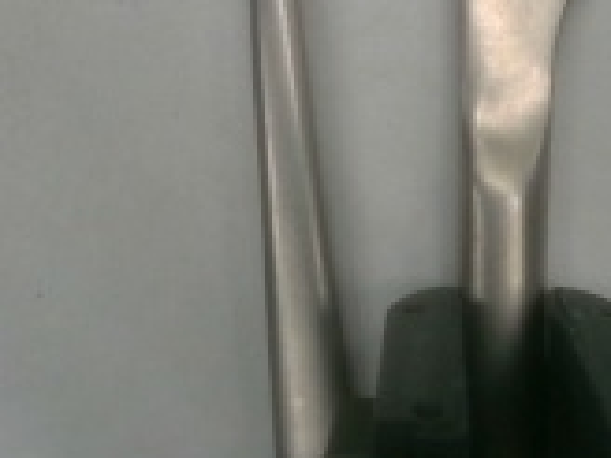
How far is the knife near (508, 132) from where the picture was taken?
=> It's 3.8 in away.
Can you tell how far the fork near (285, 188) is from the camera?
=> 4.3 in from the camera.
how far away is the spot at pixel (527, 27) from the camera in this shot
=> The depth is 3.9 in.
Calculate the distance from the fork near (285, 188) to the knife near (508, 132).
=> I get 1.2 in.
please estimate depth for the spot at pixel (609, 87)
=> About 4.0 in.
